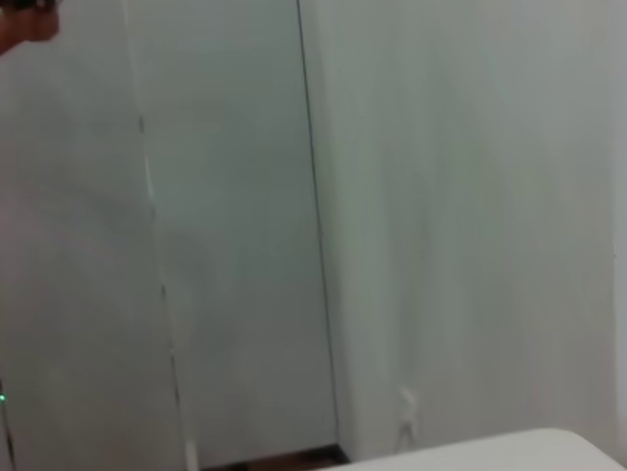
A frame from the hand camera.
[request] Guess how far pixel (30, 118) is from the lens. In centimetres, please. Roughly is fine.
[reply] 182
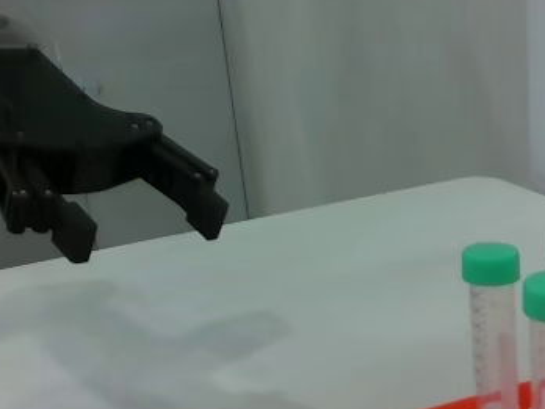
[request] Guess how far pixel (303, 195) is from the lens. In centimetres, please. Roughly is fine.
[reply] 166
